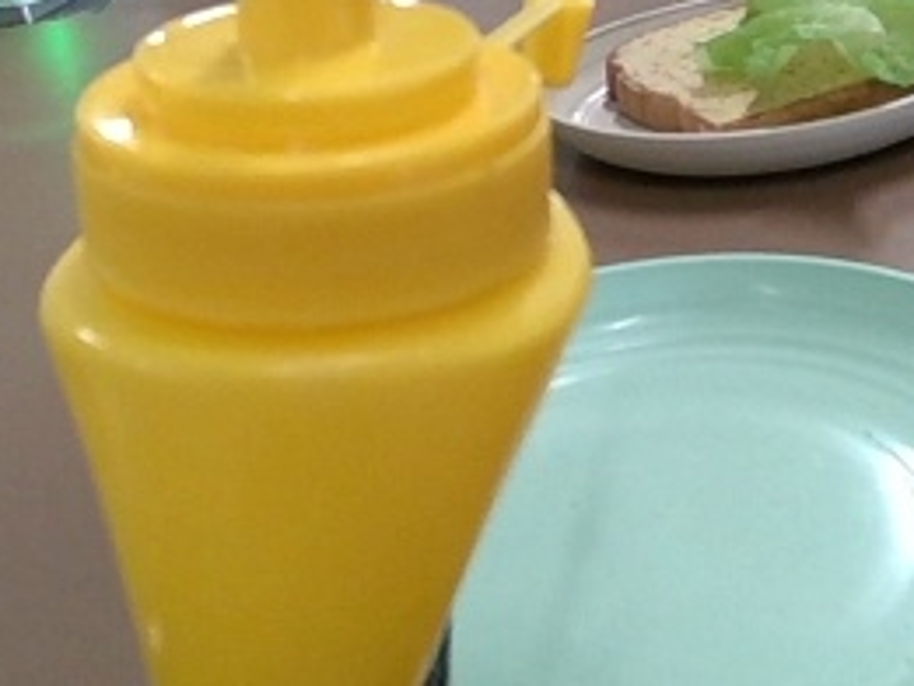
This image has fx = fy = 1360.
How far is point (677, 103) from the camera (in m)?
0.552
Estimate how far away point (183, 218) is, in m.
0.092
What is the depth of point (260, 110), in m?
0.093
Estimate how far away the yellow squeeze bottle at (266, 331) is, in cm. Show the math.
True span ~ 3.6 cm
Opposite edges: (59, 261), (527, 419)
Span in pixels = sqrt((527 - 59)**2 + (419 - 261)**2) = 494 px
Depth = focal length * true span / span in pixels = 1360 * 3.6 / 494 = 9.9 cm
